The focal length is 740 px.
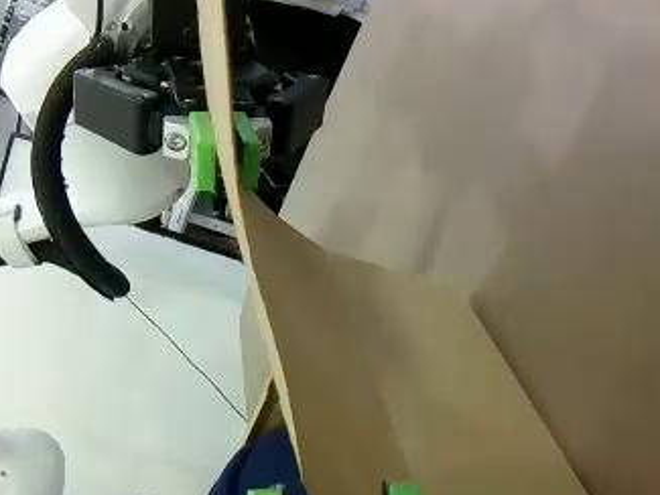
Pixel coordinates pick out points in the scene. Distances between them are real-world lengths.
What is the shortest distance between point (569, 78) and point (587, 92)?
23 millimetres

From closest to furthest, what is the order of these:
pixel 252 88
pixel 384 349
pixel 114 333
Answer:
1. pixel 384 349
2. pixel 252 88
3. pixel 114 333

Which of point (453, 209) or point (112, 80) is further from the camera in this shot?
point (453, 209)

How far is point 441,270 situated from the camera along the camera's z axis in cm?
45.0

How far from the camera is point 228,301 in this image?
197.6cm

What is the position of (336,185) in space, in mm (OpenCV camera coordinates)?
(6, -60, 704)

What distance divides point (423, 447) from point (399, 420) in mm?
13

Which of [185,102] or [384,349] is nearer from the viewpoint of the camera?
[384,349]

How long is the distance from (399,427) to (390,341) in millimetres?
60

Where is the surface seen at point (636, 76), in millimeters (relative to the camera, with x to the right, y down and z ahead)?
(144, -83, 321)

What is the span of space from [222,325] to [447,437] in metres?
1.723

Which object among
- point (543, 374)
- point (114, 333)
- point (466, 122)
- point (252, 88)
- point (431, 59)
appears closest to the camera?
point (543, 374)

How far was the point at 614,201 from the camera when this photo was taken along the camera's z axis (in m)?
0.310

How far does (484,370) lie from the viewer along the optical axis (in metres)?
0.319

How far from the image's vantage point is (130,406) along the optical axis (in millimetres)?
1880

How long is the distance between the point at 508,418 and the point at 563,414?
2.6cm

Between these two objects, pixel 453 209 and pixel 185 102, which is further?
pixel 453 209

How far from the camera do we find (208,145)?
0.333 m

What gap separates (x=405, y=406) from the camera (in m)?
0.256

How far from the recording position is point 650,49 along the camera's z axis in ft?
1.034

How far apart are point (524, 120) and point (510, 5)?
0.114 m

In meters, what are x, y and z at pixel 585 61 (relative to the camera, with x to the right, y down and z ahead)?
(0.134, -0.100, 0.364)

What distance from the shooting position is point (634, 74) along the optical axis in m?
0.323
